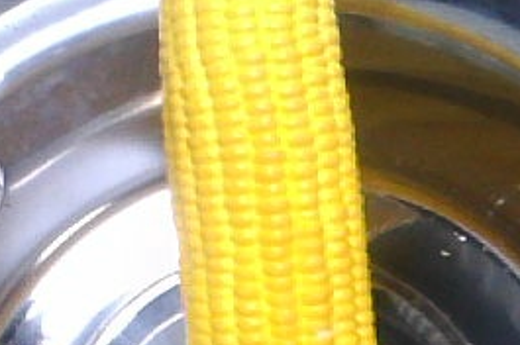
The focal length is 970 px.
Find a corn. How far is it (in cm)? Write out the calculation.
Pixel: (260, 120)
Edges: (173, 196), (358, 177)
Apparent size = sqrt((358 - 173)**2 + (196 - 177)**2) = 186 px
True size ~ 4.7 cm
Distance = focal length * true size / apparent size = 970 * 4.7 / 186 = 24.5 cm
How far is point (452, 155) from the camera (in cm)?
28.0
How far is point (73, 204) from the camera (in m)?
0.307
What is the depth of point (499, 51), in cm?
24.1
